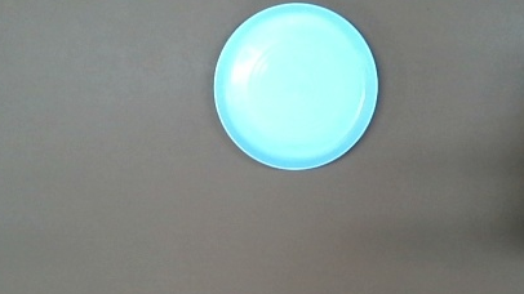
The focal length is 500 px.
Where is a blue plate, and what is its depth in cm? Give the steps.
Location: (296, 79)
Edges: (296, 4), (296, 169)
Size in pixels = 169 - 4 = 165 px
Real size ≈ 18.5 cm
Depth = focal length · real size / size in pixels = 500 · 18.5 / 165 = 56.1 cm
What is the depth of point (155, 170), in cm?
61.6
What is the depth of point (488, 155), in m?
0.582
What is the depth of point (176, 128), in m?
0.604
